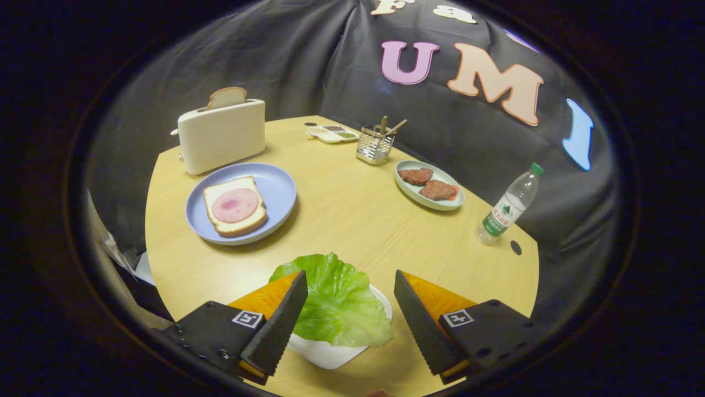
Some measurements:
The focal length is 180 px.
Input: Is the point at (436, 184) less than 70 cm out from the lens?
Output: Yes
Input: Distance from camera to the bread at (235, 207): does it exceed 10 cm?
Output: Yes
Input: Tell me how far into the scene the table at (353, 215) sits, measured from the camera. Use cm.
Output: 34.2 cm or so.
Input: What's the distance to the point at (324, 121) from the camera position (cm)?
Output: The point at (324, 121) sits about 75.2 cm away.
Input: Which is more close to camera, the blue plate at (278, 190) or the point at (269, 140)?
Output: I'd say the blue plate at (278, 190).
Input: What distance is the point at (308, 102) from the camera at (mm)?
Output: Approximately 831 mm.
